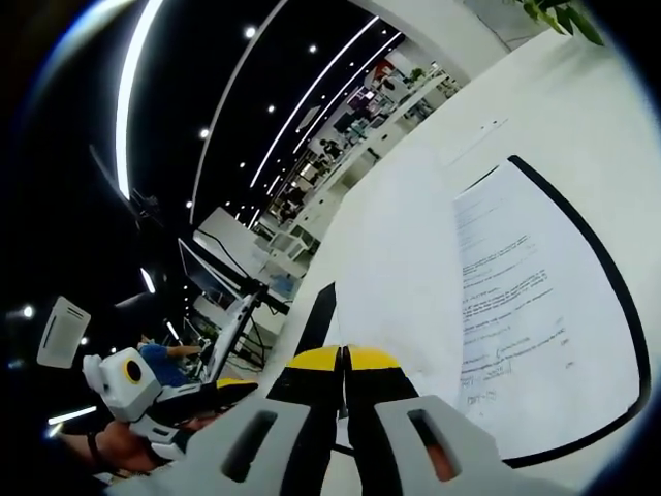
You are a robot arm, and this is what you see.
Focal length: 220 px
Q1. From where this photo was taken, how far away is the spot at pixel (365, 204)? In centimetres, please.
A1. Roughly 69.8 centimetres.

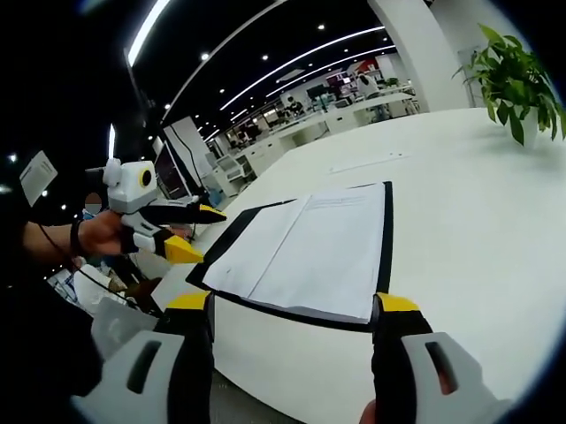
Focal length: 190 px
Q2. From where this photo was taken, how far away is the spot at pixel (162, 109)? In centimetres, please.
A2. Roughly 297.4 centimetres.

